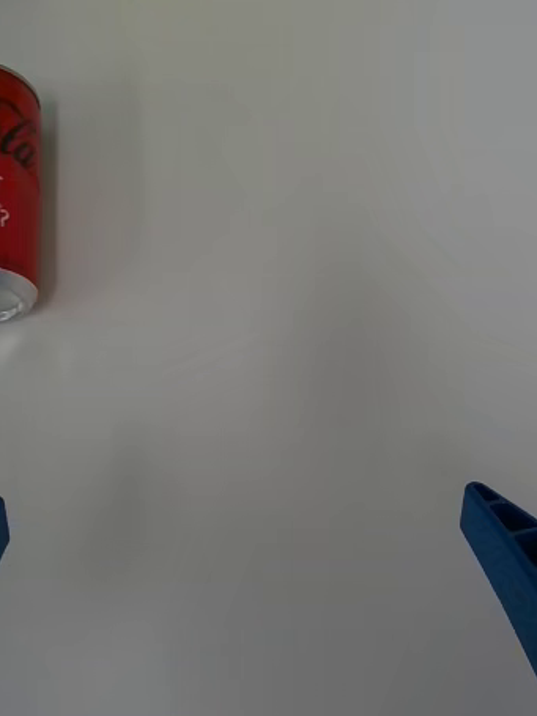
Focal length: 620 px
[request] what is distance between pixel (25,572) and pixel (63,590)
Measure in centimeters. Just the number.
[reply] 1.8
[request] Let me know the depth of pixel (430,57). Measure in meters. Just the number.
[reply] 0.272
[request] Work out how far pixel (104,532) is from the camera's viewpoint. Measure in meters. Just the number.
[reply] 0.235
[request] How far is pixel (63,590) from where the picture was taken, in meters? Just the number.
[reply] 0.232
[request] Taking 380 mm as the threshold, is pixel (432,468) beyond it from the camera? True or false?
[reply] false
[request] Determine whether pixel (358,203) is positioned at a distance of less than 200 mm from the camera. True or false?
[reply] false
